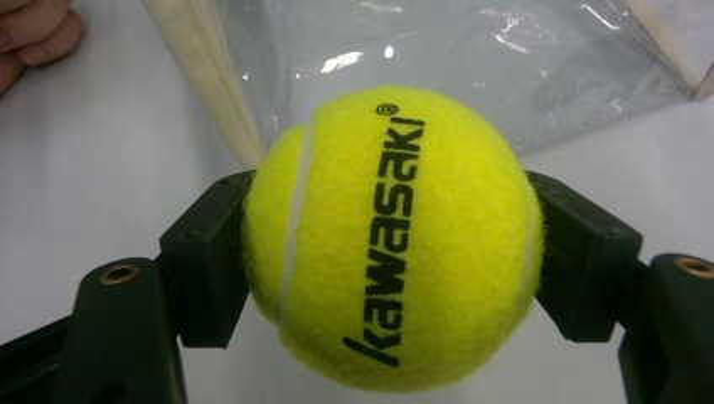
[request] Distance from camera to the spot at (426, 66) minus distance to the spot at (423, 219): what is it, in cm? A rough figure will do.
[reply] ~16cm
[request] Distance from camera to the spot at (570, 21) minus distance to the spot at (642, 219): what is it, in cm? A rough figure will do.
[reply] ~5cm
[request] Distance from camera to the spot at (42, 209) minus distance to the spot at (226, 339): what is it, in cm? A rough figure will do.
[reply] ~12cm
[request] Depth estimate for the spot at (34, 68), please. I need it in cm. A rough figure will do.
[reply] ~23cm
[request] How far would I have to move to get from the spot at (570, 21) to the spot at (423, 219) in a straight line, in cm? A rough figure will do.
[reply] ~23cm
